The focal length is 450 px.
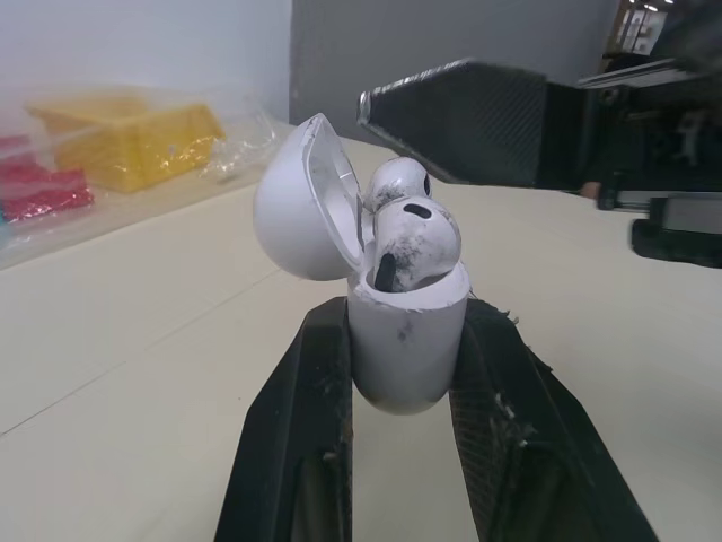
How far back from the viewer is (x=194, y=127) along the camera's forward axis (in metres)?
0.50

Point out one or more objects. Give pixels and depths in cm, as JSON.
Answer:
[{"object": "white earbud case", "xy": [406, 340], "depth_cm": 6.8}]

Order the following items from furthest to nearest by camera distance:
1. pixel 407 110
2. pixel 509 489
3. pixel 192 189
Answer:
pixel 192 189 > pixel 407 110 > pixel 509 489

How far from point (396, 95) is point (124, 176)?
17.06 inches

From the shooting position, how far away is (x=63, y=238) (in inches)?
14.75

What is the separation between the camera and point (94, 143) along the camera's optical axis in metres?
0.42

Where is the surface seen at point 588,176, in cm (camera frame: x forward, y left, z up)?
(11.8, -6.1, 2.5)

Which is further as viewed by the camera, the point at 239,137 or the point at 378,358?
the point at 239,137

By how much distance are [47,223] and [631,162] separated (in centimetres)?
44.6

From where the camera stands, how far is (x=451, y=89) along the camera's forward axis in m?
0.09

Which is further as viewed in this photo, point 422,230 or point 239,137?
point 239,137

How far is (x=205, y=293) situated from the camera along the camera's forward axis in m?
0.33

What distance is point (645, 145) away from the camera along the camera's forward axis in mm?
110

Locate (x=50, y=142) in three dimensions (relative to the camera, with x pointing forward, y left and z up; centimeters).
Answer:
(42.9, 30.5, 12.5)

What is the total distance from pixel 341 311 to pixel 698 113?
94mm

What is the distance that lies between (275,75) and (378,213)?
32.98 inches

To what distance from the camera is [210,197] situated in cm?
47.8

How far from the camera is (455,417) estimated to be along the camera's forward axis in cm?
8.0
